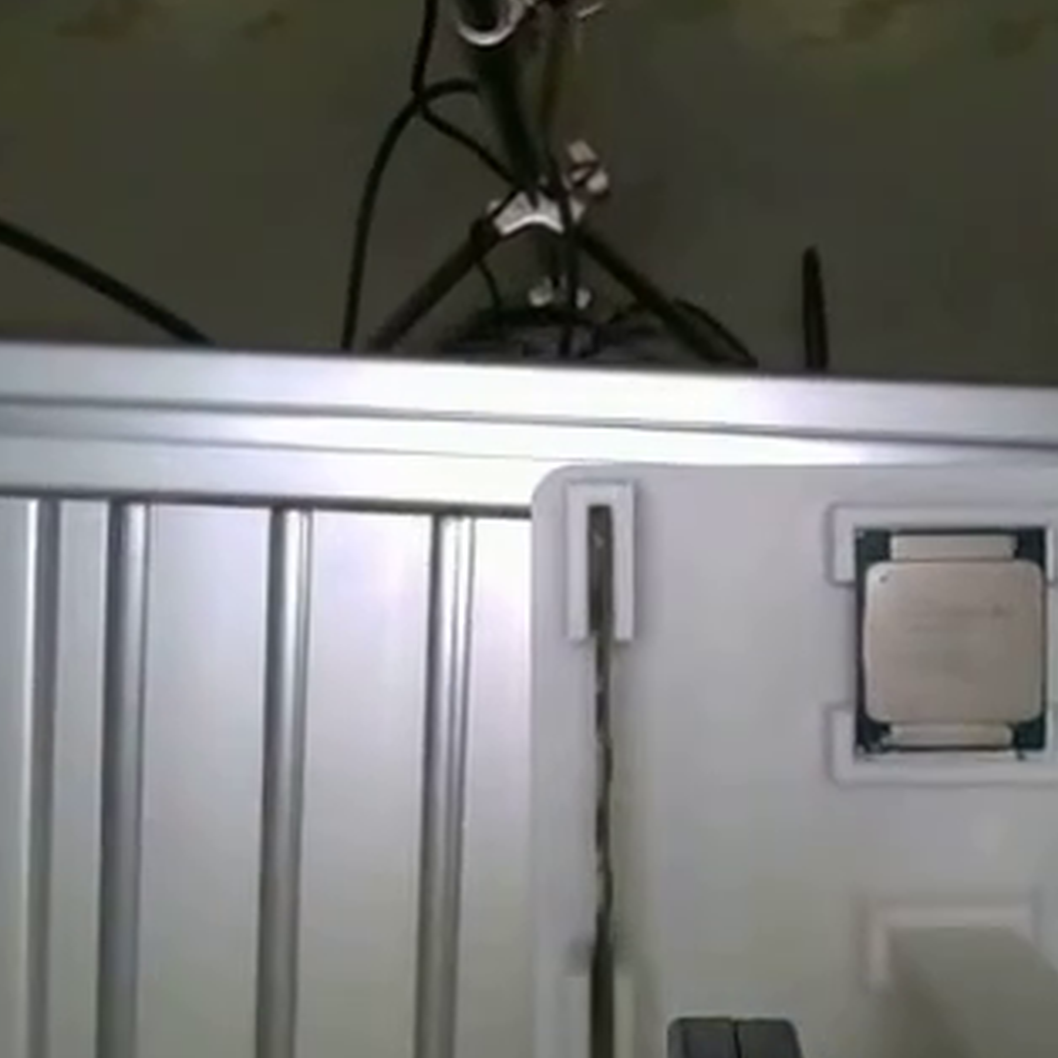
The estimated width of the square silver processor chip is 4.2 cm.
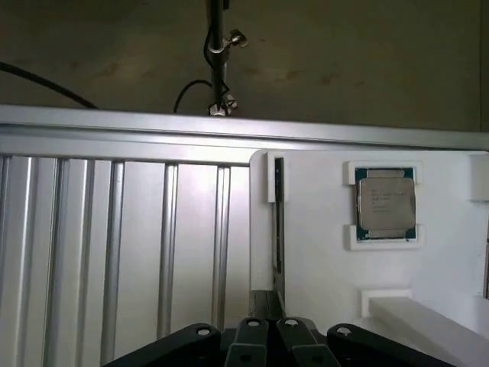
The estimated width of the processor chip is 4.2 cm.
